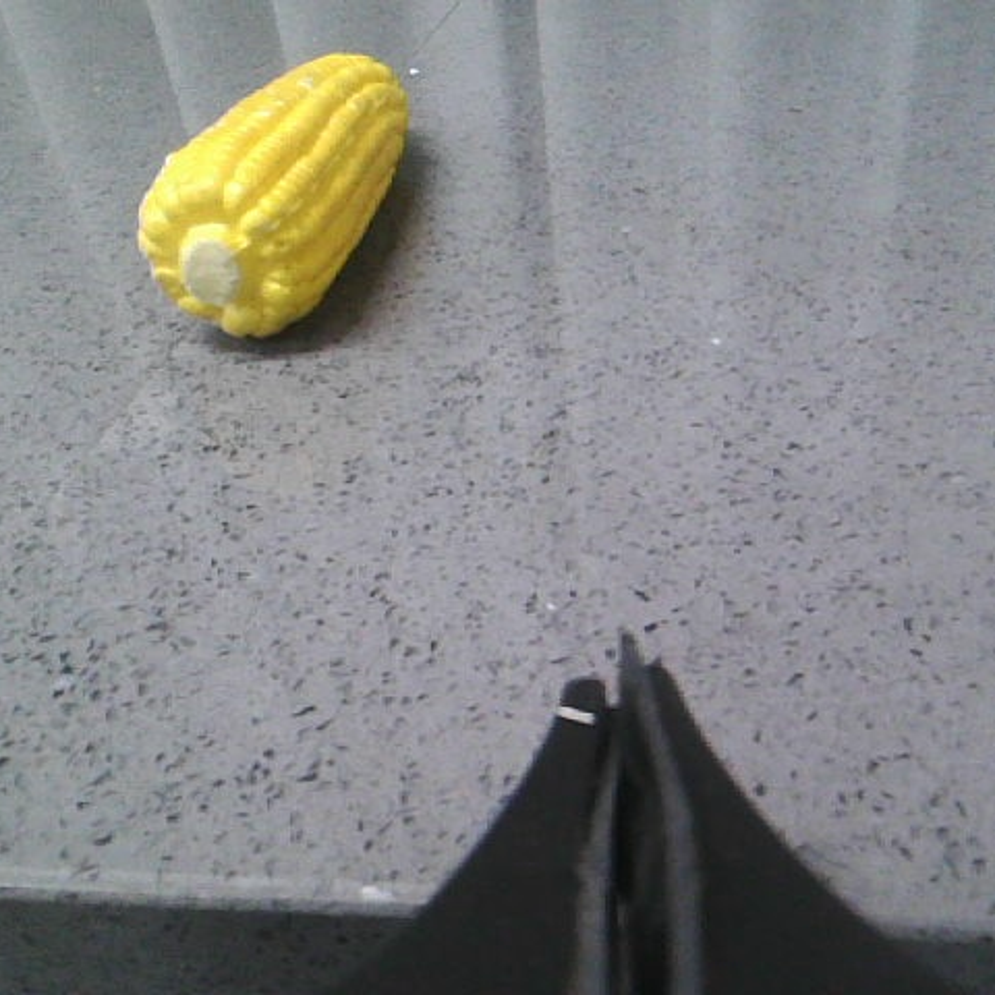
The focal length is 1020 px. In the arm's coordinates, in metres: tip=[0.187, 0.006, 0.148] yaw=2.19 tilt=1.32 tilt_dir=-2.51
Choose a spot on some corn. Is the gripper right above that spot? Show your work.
Corn: pixel (260, 208)
Where the gripper would land: (649, 951)
Gap right in the image: about -0.088 m
Gap up in the image: about 0.170 m
Image right, in the arm's axes = (cos(yaw), sin(yaw)) = (cos(2.19), sin(2.19)) = (-0.580, 0.814)
Image up, in the arm's axes = (-sin(yaw), cos(yaw)) = (-0.814, -0.580)
Move = gap right * image right + gap up * image up = -0.088 * (-0.580, 0.814) + 0.170 * (-0.814, -0.580) = (-0.087, -0.170) m
Goal = tip + move = (0.187, 0.006) + (-0.087, -0.170) = (0.100, -0.164) m
Distance to move = sqrt((-0.087)^2 + (-0.170)^2) = 0.191 m
Lined up (within 0.02 m)? 0.191 >= 0.02, so no
